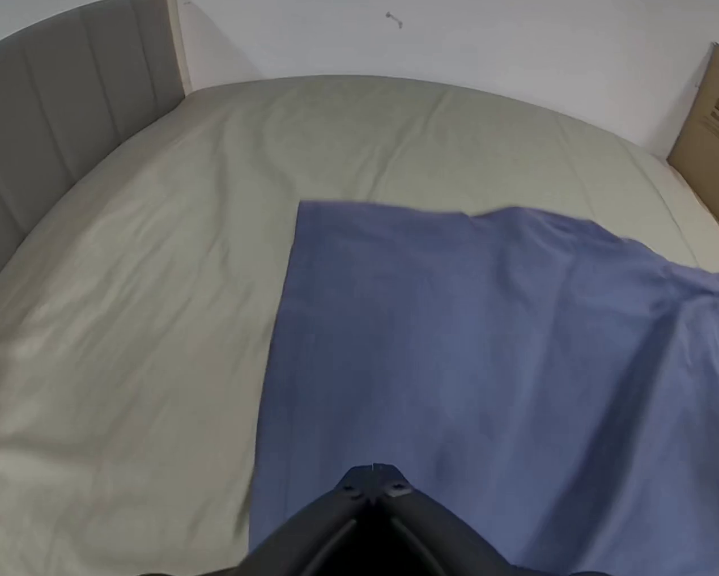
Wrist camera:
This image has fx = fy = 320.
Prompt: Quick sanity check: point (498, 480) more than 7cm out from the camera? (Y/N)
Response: Y

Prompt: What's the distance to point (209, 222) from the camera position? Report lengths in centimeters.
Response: Roughly 31.1cm from the viewpoint.

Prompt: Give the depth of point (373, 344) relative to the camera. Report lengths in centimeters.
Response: 21.7cm, roughly.

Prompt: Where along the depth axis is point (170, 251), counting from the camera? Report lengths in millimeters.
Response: It's roughly 283mm from the lens.

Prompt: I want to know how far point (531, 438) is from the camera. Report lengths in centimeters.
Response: About 17.2cm.

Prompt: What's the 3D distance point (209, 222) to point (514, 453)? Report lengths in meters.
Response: 0.336m

